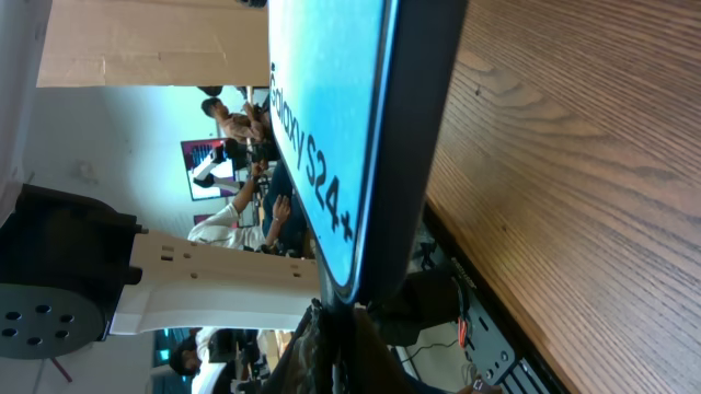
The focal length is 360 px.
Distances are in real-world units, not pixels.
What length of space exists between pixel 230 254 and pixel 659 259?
0.998 feet

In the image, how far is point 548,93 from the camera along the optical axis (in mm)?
300

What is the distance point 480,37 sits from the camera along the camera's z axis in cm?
36.7

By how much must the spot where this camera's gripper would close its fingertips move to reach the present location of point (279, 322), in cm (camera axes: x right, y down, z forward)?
(-5.6, 7.0, 19.8)

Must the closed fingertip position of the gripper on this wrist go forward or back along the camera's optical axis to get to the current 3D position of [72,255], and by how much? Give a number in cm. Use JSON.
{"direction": "forward", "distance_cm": 11.5}

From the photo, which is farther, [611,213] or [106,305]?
[611,213]

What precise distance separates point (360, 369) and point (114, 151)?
410.3 centimetres

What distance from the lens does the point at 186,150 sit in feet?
11.097

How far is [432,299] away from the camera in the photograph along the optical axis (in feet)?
1.215

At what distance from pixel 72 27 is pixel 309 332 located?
0.845 m

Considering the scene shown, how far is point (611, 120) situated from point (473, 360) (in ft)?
0.928

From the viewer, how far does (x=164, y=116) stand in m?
3.422

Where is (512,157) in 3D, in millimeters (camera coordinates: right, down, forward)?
(161, -38, 346)

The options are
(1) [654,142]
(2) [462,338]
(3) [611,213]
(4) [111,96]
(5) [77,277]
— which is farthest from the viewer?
(4) [111,96]

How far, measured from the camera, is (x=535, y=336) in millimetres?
341

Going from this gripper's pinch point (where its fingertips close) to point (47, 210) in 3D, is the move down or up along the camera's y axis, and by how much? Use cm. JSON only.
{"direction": "up", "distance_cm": 2.5}

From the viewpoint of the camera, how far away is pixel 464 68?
396 mm

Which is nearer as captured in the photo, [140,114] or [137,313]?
[137,313]

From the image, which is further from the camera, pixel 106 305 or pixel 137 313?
pixel 137 313

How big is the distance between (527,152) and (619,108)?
8.6 cm

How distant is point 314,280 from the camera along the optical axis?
0.304 metres

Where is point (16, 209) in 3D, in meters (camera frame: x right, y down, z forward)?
(-0.202, 0.009, 0.215)

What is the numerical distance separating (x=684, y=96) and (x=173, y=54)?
805 mm

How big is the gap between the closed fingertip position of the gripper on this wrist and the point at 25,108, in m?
0.195

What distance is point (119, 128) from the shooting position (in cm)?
337.8

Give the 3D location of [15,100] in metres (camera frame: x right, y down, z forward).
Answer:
(-0.154, -0.044, 0.164)

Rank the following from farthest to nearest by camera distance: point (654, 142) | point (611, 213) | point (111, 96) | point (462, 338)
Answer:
point (111, 96), point (462, 338), point (611, 213), point (654, 142)
